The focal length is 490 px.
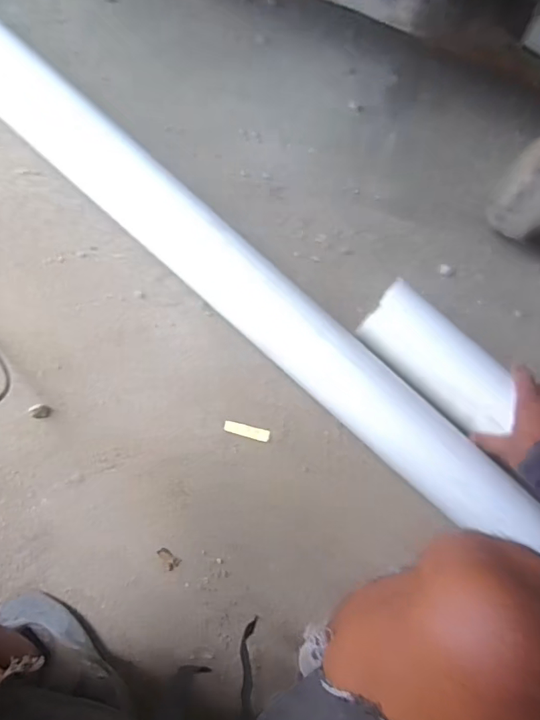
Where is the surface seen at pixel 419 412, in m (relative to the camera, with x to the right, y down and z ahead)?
(0.178, 0.068, 0.591)

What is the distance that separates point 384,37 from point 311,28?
104 mm

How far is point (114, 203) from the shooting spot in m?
0.624

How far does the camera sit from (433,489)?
58.2 cm

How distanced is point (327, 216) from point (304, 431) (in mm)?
302

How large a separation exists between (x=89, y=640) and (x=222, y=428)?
1.099ft

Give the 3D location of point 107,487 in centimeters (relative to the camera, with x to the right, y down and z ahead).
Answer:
(-22.8, 18.1, 65.3)

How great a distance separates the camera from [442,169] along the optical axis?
747 millimetres

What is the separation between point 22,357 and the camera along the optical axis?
2.183 ft

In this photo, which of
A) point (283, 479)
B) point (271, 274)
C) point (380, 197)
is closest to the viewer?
point (271, 274)

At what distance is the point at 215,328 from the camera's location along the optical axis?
0.688m

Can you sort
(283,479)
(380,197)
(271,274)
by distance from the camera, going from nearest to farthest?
(271,274) → (283,479) → (380,197)

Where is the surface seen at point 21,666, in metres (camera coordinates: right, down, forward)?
(-0.195, 0.242, 0.342)

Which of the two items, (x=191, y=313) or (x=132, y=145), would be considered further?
(x=191, y=313)

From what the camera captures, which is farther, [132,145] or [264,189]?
[264,189]

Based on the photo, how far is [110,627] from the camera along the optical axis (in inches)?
24.16

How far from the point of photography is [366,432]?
606 mm

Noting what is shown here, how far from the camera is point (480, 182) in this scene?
0.737 metres

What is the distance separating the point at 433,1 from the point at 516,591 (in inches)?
27.43

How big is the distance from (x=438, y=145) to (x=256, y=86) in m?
0.268

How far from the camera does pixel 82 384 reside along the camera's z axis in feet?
2.198

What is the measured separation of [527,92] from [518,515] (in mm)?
571
